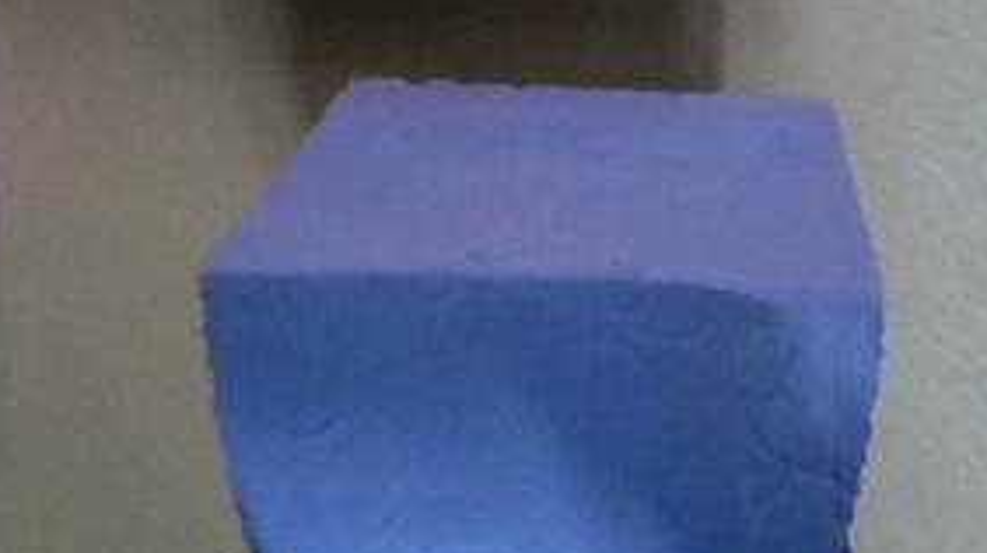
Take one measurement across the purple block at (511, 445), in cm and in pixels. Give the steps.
Physical size ≈ 5.9 cm
Edge pixels: (223, 435), (859, 458)
Size in the image = √((859 - 223)² + (458 - 435)²) = 636 px
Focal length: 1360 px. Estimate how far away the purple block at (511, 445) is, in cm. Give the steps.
Depth = focal length × physical size / size in the image = 1360 × 5.9 / 636 = 12.6 cm
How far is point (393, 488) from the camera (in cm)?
12.7
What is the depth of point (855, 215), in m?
0.14
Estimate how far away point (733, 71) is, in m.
0.22
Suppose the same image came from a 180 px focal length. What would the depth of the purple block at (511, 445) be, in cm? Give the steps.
Depth = focal length × physical size / size in the image = 180 × 5.9 / 636 = 1.7 cm
